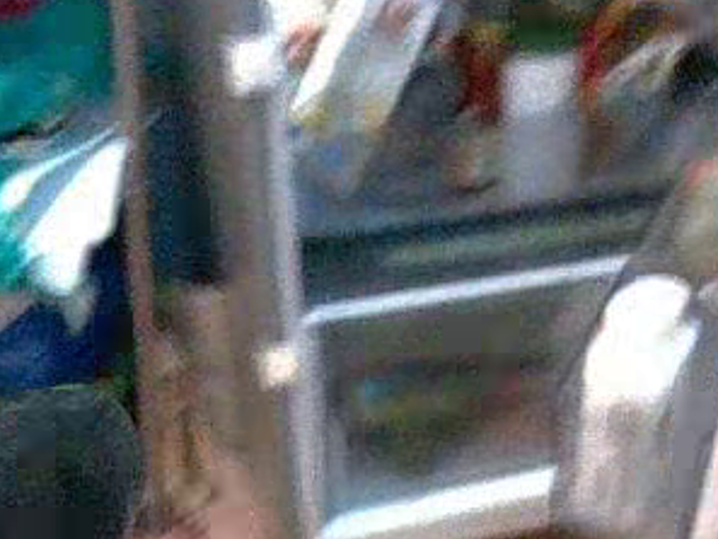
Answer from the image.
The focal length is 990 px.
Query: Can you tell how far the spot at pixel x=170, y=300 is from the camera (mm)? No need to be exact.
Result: Roughly 1049mm from the viewpoint.
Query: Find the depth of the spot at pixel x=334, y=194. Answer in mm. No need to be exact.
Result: Around 918mm.
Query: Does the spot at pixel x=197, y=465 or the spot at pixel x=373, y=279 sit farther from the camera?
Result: the spot at pixel x=197, y=465
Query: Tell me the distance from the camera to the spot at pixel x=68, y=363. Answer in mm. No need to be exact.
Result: Maybe 964mm.
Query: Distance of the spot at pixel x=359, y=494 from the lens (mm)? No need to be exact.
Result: I'd say 956mm.
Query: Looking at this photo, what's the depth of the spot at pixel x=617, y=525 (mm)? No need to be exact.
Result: Roughly 566mm from the viewpoint.
